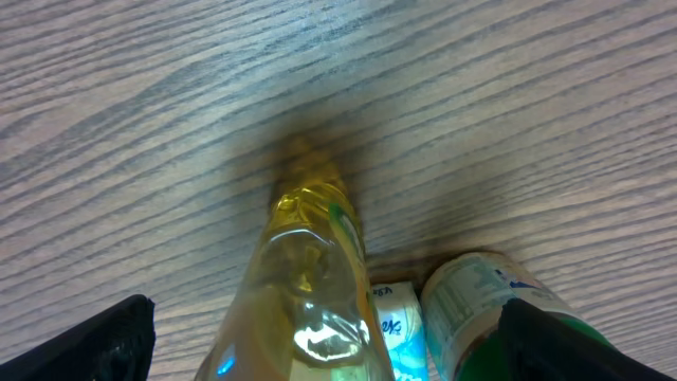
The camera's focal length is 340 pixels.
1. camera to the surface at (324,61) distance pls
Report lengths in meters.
approximately 0.161 meters
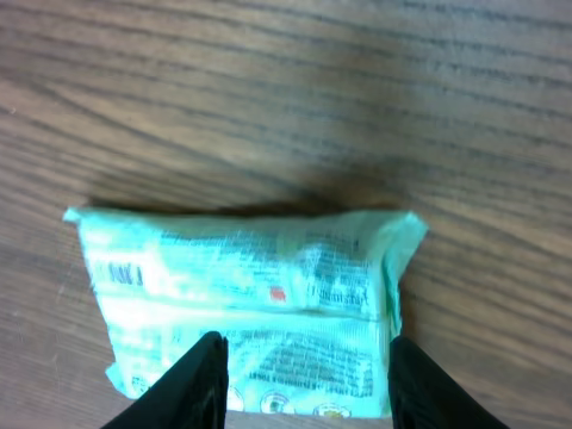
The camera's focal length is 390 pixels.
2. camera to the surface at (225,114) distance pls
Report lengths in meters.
approximately 0.137 meters
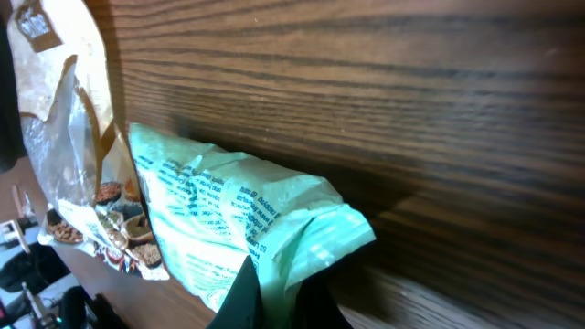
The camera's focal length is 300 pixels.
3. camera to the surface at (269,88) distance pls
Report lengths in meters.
approximately 0.101 meters
